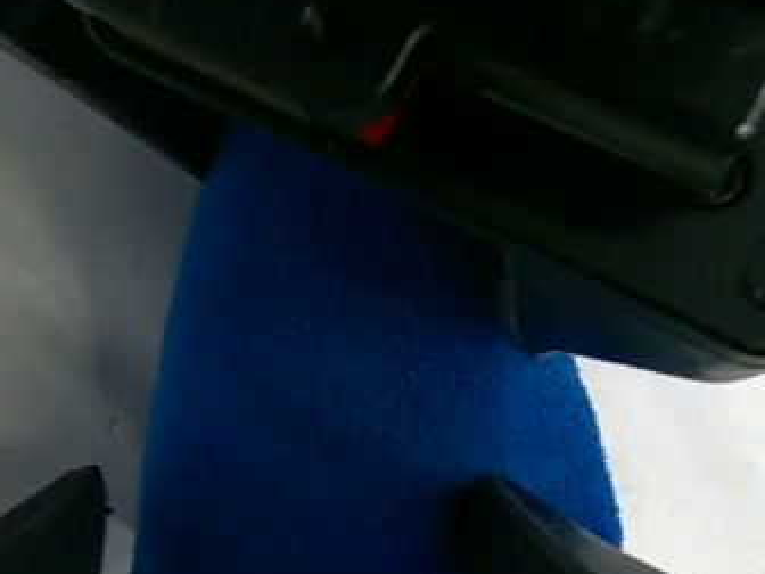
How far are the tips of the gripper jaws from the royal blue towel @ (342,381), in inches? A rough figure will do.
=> 1 in
